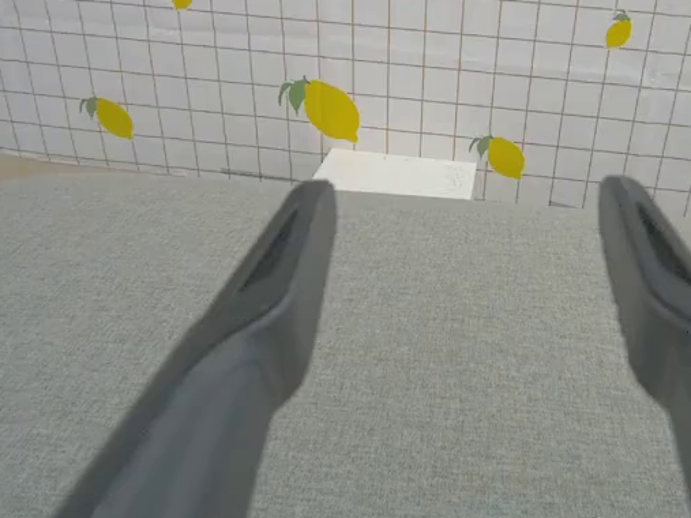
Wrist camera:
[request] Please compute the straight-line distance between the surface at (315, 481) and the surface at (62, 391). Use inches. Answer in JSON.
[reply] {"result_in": 4.7}
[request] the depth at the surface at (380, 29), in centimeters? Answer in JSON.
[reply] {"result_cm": 81.3}
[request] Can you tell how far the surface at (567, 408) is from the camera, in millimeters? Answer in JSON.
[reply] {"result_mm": 280}
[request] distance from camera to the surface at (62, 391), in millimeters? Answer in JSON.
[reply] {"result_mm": 310}
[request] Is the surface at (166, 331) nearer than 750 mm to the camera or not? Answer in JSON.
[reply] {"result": true}
